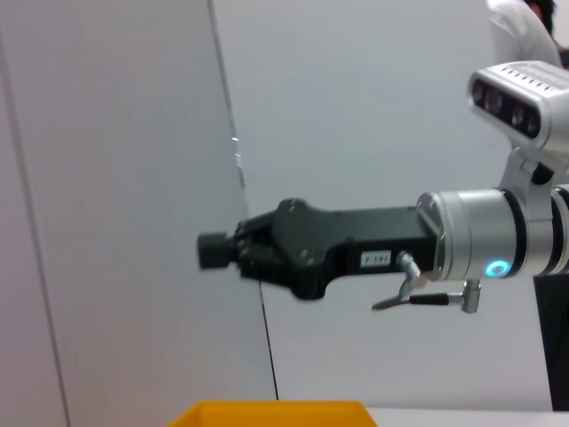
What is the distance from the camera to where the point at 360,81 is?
0.794 meters

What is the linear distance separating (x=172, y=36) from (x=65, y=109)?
0.250 metres

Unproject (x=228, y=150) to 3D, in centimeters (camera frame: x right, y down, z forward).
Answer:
(-7.9, -10.3, 85.2)

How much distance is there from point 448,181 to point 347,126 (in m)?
0.166

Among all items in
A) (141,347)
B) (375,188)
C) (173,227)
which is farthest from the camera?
(375,188)

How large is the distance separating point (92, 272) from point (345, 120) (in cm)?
42.8

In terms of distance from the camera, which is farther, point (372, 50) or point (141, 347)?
point (372, 50)

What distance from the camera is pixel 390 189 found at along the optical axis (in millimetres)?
791

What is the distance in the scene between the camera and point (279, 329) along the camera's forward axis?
2.863ft

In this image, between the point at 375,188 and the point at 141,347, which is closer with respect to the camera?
the point at 141,347

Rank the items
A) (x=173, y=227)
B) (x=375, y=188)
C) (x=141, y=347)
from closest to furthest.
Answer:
(x=141, y=347) → (x=173, y=227) → (x=375, y=188)

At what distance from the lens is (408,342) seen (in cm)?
80.0

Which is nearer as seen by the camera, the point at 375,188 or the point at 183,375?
the point at 183,375

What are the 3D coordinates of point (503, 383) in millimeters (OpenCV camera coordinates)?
(312, 232, 758)

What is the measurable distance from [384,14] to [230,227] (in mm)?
380

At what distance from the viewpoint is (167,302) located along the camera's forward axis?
2.196ft

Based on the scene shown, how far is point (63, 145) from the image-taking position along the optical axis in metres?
0.560

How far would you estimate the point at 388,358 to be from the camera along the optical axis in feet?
2.666

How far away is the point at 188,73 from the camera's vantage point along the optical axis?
78.7cm

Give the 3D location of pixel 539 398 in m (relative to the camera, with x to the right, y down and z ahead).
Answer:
(0.354, 0.247, 0.743)

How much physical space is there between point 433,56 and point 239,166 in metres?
0.332

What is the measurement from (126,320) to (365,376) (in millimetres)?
398

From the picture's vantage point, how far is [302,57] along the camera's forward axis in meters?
0.821
